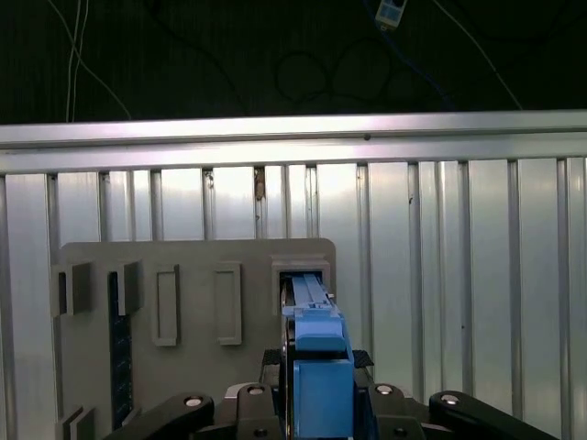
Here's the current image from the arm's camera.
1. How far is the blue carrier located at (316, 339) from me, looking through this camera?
5.0 in.
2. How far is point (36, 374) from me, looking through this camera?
11.1 in.
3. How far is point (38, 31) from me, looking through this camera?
43.3 in.
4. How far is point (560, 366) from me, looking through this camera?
11.5 in.
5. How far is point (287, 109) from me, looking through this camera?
43.8 in.
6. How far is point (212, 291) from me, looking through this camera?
10.7 in.
